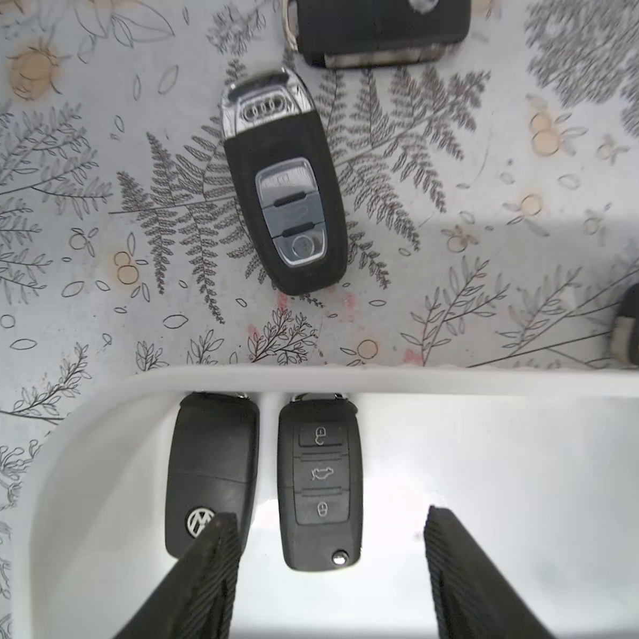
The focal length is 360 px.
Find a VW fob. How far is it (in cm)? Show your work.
Pixel: (210, 470)
Edge pixels: (167, 473), (255, 480)
Size in pixels = √((255 - 167)² + (480 - 473)²) = 88 px
Physical size ≈ 3.4 cm
Distance from the camera = focal length · physical size / size in pixels = 360 · 3.4 / 88 = 13.9 cm
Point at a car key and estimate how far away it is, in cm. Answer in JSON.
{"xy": [319, 476], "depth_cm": 13.9}
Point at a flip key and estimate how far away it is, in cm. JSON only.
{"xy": [378, 27], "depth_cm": 13.1}
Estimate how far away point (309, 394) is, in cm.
14.6
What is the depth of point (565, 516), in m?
0.16
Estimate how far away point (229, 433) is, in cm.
13.9
